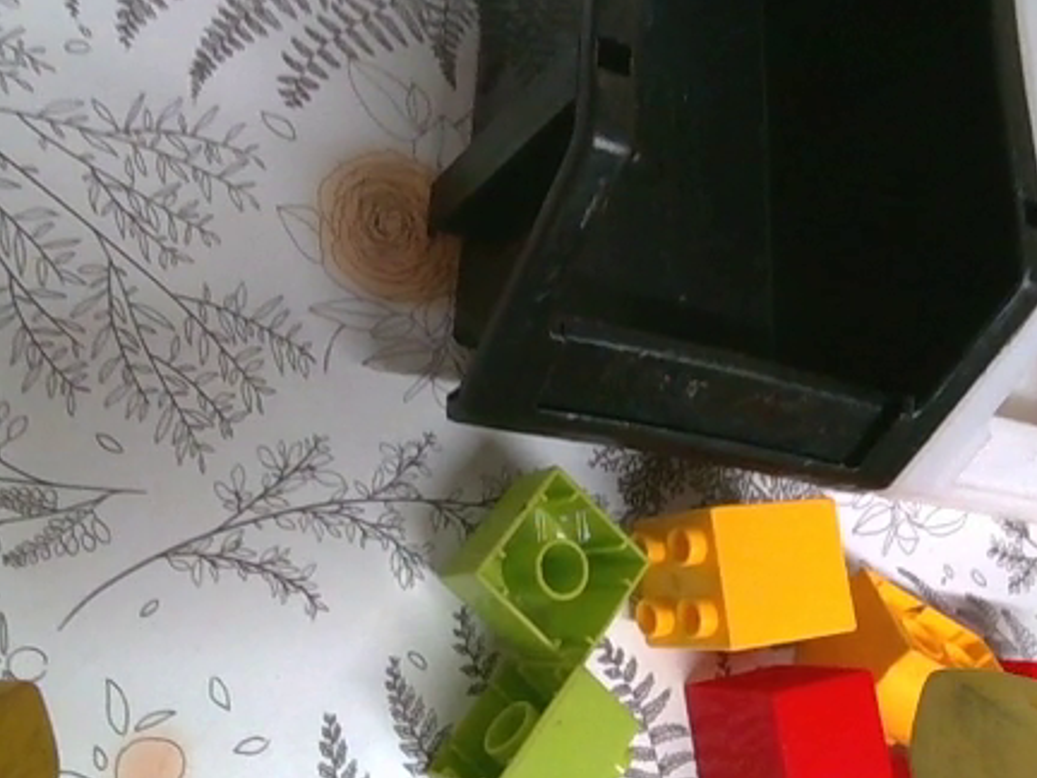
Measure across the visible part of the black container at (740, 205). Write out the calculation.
True size ≈ 13.0 cm
Edge pixels: (474, 142), (1030, 142)
Size in the image = 1030 − 474 = 556 px
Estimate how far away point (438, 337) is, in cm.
22.6
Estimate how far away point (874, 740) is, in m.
0.214
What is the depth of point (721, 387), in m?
0.206
